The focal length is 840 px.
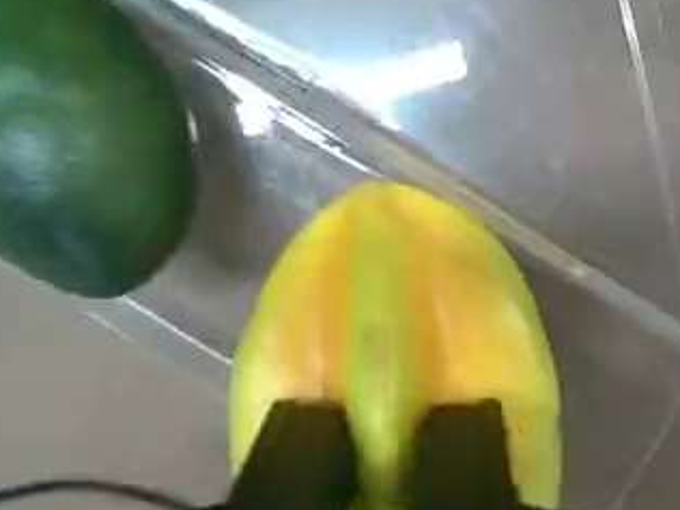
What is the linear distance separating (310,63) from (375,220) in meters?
0.099

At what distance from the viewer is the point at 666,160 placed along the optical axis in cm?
24.0

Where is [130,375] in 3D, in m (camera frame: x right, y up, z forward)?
(-0.063, -0.036, 0.267)

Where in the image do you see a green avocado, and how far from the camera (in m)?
(35, 110), 0.173 m

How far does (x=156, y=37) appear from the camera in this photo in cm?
25.3

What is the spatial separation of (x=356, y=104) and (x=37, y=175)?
10.3 centimetres

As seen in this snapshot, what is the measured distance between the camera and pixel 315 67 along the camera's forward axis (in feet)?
0.818

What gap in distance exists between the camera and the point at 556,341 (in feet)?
0.821

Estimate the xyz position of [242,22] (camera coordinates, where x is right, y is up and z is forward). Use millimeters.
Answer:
(-29, 70, 250)

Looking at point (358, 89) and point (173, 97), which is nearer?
point (173, 97)

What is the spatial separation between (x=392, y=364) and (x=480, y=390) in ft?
0.071

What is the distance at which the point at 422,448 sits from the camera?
0.449 ft

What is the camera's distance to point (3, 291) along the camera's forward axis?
0.269 m

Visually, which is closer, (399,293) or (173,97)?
(399,293)

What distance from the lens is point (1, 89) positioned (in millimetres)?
173

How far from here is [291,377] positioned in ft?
0.515

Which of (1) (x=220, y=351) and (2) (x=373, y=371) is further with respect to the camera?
(1) (x=220, y=351)

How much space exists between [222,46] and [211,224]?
5.4cm
